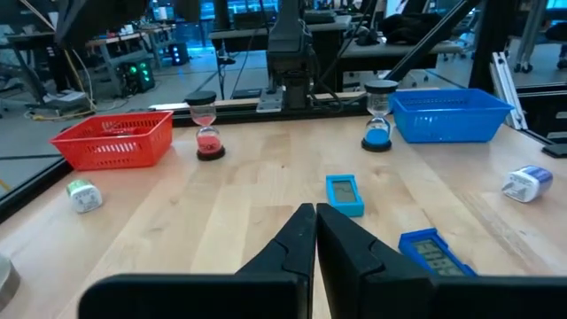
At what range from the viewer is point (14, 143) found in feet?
9.253

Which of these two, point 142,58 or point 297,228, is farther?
point 142,58

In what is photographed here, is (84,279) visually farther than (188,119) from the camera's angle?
No

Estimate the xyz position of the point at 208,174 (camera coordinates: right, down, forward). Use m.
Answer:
(-0.110, 0.016, 0.411)

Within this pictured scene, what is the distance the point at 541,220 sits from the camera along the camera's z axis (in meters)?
0.283

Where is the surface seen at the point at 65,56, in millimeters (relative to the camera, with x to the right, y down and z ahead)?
(-2647, -1277, 3409)

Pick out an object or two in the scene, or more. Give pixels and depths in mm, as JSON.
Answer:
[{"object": "red tray", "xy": [116, 140], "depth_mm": 418}]

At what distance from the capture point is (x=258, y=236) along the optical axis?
0.292 metres

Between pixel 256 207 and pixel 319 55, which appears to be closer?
pixel 256 207

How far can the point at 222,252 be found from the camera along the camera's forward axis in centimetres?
27.6

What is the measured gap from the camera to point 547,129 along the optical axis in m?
0.554

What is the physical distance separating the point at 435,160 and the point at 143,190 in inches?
15.84

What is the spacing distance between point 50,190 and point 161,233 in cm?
22.8

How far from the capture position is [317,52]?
90.9 centimetres

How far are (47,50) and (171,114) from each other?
13.219ft

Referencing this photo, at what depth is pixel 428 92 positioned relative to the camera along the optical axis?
1.672 ft

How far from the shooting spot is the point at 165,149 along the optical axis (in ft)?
1.580

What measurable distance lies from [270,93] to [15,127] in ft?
13.078
